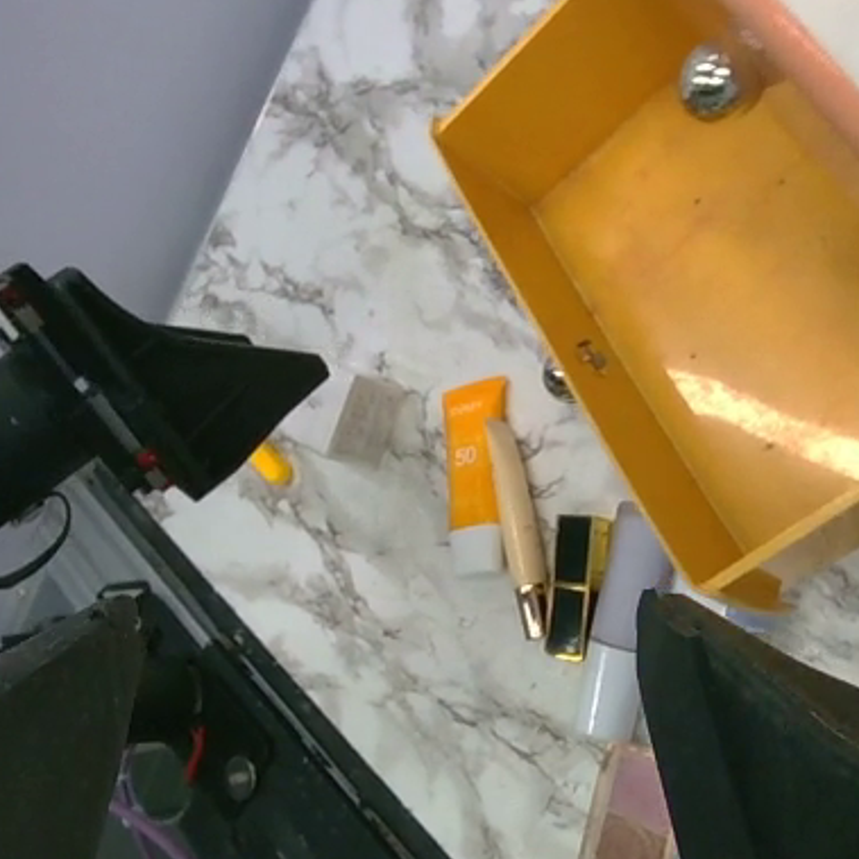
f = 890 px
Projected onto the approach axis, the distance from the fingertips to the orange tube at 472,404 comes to 30.1 cm.
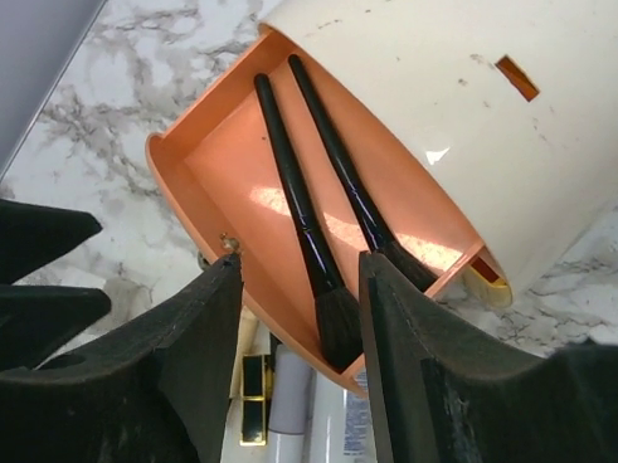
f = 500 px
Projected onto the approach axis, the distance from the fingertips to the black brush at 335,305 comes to 4.4 cm.
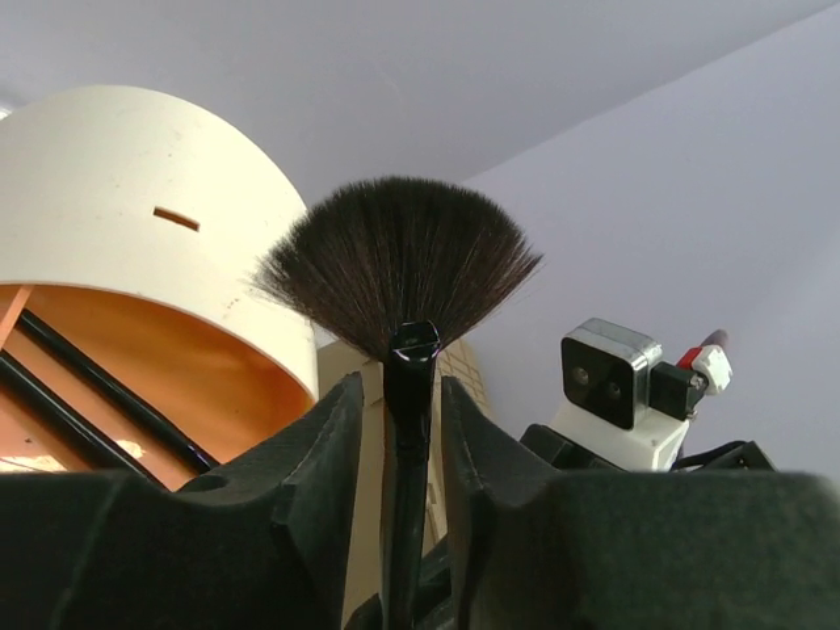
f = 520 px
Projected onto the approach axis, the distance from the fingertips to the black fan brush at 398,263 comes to 1.6 cm.
